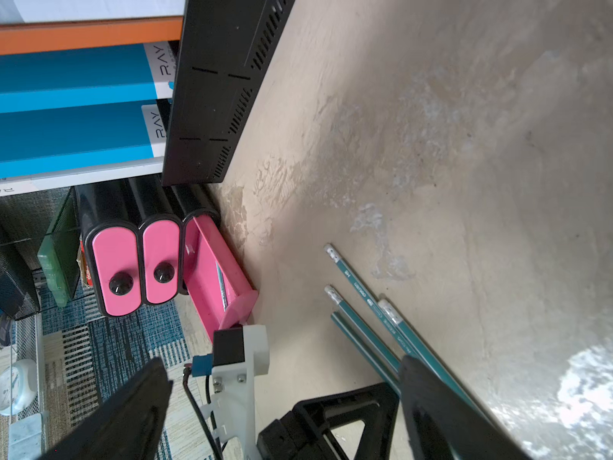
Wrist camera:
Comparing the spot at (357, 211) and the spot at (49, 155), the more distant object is the spot at (49, 155).
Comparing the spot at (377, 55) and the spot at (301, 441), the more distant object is the spot at (377, 55).
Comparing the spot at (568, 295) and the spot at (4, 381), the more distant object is the spot at (4, 381).
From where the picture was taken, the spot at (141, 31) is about 19.7 cm away.
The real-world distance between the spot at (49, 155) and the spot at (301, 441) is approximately 34.0 cm.
